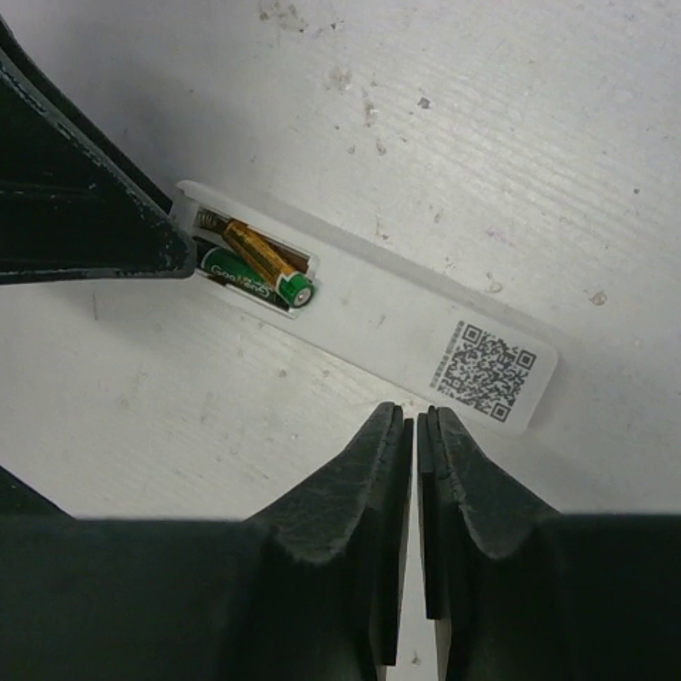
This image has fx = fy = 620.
* **the QR sticker physical width:** 3.1 cm
* **3D distance between the blackish-green battery at column 223, row 266 and the QR sticker at column 485, row 368:** 10.5 cm
